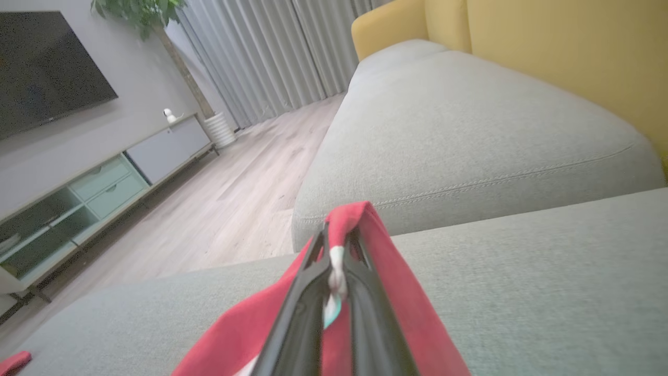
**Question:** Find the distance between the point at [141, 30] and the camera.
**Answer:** around 2552 mm

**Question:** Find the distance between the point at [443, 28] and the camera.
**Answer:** around 1425 mm

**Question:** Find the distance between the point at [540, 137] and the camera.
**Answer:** around 361 mm

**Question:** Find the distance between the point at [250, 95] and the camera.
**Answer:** around 3541 mm

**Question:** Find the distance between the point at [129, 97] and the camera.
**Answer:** around 2378 mm

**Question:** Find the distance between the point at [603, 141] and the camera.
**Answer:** around 328 mm

